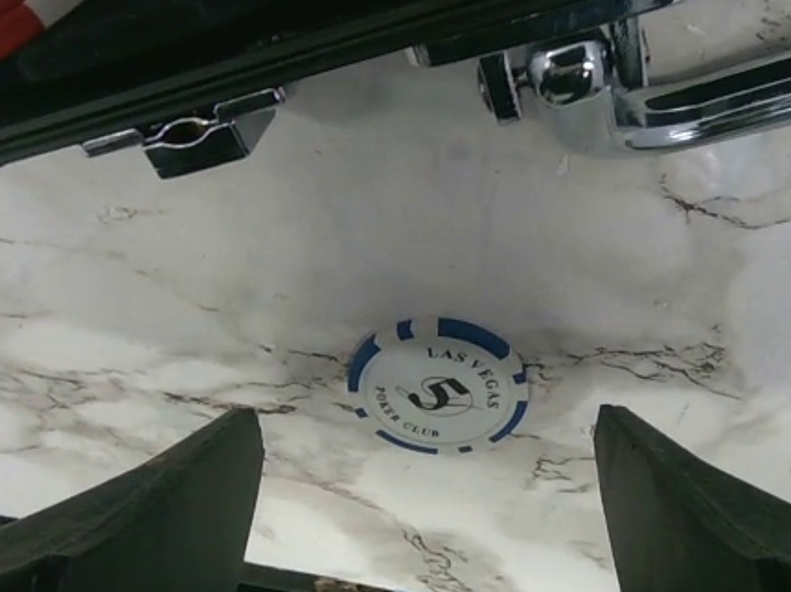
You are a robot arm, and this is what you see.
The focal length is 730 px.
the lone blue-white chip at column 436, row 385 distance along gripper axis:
12 mm
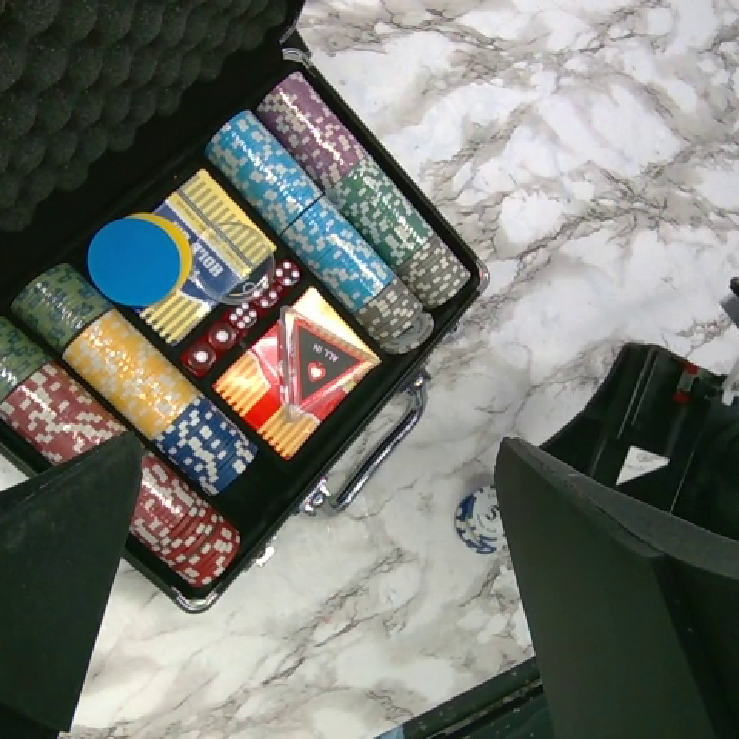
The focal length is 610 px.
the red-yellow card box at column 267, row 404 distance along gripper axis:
143 mm
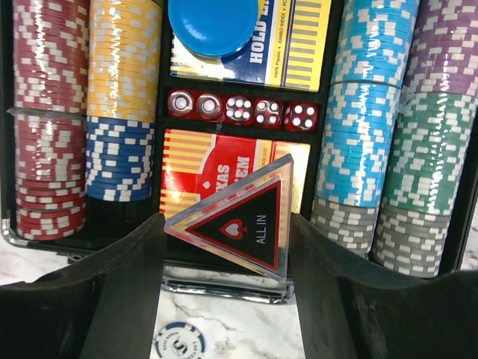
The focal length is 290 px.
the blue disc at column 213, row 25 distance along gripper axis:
89 mm
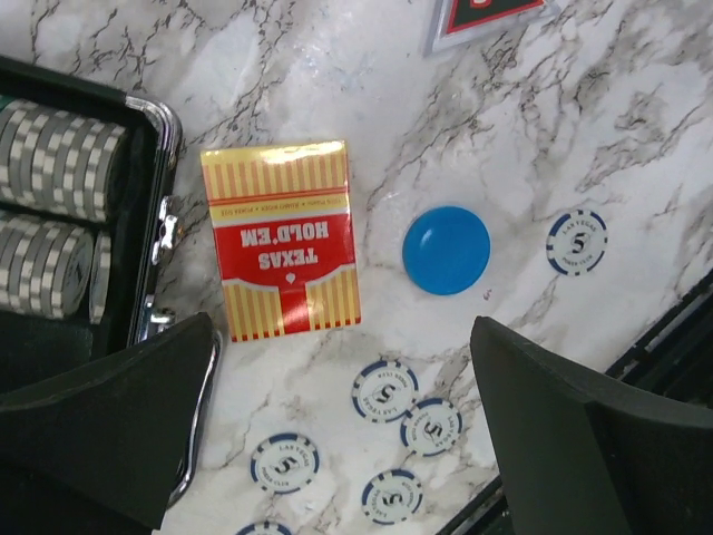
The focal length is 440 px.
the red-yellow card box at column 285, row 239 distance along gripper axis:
63 mm
